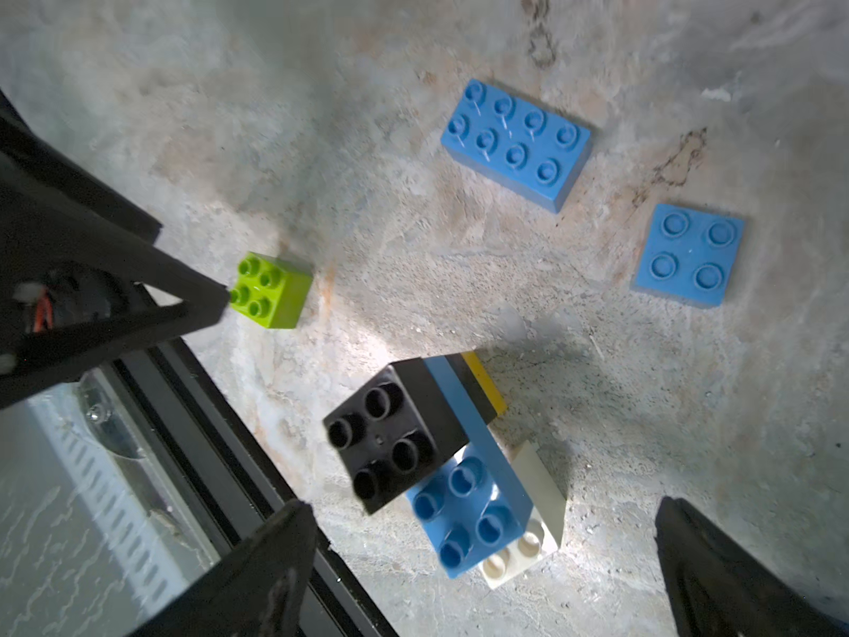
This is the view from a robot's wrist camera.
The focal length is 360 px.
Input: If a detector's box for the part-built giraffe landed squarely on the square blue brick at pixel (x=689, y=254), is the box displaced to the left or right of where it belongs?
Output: right
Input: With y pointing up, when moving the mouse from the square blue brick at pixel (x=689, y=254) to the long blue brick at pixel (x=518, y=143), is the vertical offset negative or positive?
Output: positive
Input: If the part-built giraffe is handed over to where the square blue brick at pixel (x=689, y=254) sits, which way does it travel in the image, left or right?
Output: right
